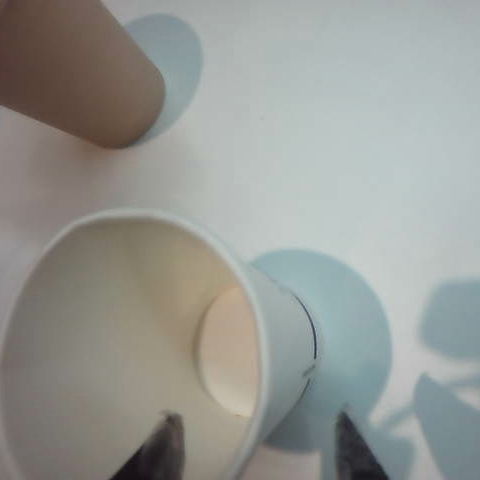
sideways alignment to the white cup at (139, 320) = 4.5 cm to the left
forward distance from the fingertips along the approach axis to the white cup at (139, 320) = 4.8 cm
